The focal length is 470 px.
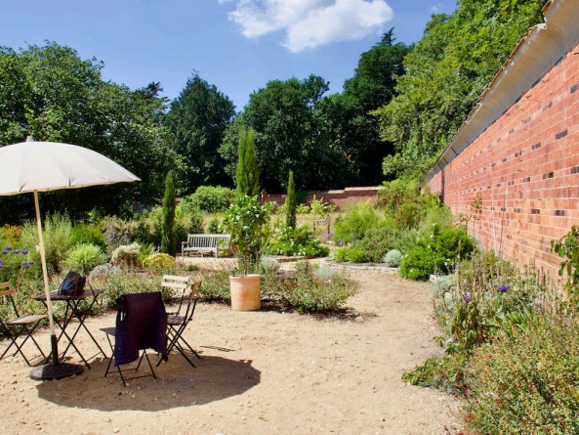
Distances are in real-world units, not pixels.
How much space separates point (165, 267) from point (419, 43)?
24.1 metres

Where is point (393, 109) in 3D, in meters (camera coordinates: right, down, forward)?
(5.49, -5.65, 24.69)

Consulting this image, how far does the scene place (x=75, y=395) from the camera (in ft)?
13.1

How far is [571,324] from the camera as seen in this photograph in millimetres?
2938

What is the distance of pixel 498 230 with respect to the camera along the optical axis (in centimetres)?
658

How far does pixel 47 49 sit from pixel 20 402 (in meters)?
17.0

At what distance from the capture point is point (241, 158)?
49.4 ft

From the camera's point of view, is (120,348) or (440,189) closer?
(120,348)

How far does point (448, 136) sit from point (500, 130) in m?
15.3

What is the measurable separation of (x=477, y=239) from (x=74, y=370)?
694 cm

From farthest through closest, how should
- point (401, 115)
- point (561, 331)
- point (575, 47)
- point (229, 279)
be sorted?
point (401, 115) → point (229, 279) → point (575, 47) → point (561, 331)

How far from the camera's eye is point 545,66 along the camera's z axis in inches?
175

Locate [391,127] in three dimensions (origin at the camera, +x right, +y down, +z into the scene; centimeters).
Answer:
(564, -499, 2608)

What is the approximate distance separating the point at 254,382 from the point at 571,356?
265 cm

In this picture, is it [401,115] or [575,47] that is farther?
[401,115]

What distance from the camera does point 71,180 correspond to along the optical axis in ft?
12.8

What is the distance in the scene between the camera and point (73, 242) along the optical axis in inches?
449

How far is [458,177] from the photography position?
1087 cm

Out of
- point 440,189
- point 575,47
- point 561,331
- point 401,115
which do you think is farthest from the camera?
point 401,115

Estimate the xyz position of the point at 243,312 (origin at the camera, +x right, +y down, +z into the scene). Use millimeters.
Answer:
(-713, 1467, 7219)

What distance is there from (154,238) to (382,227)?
8258 millimetres

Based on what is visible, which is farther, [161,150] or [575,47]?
[161,150]

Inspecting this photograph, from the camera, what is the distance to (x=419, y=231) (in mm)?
11195
